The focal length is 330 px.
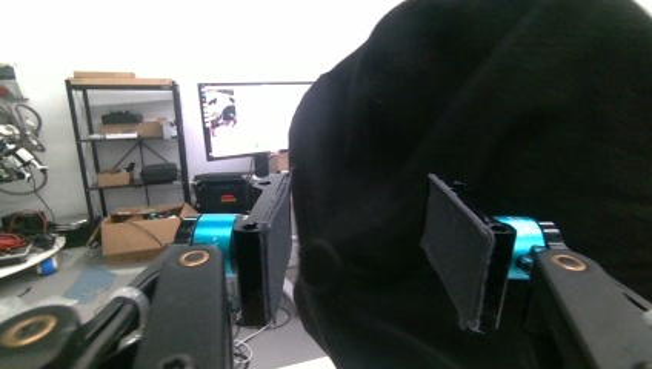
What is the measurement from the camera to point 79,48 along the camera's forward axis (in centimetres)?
245.9

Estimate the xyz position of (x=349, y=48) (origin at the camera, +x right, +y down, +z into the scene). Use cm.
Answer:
(23.1, -124.8, 307.0)

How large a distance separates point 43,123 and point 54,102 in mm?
181

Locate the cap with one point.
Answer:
(491,116)

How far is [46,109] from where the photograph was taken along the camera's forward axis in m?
2.473

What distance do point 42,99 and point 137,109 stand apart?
0.627 m

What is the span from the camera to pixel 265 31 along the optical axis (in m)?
2.818

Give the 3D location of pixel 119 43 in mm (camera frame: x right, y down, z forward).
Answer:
(-1572, -1068, 2525)

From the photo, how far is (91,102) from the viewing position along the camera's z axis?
2568 mm

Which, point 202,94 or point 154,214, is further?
point 154,214

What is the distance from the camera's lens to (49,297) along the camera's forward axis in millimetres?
1833

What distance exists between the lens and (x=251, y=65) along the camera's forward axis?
284.0 cm

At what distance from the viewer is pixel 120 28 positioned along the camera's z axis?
98.63 inches

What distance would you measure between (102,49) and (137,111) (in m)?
0.495

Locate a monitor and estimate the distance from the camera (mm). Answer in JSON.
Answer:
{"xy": [246, 119], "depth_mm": 1657}

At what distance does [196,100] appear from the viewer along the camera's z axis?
108.91 inches

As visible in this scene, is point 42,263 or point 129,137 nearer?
point 42,263

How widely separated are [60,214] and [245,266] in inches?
128.03
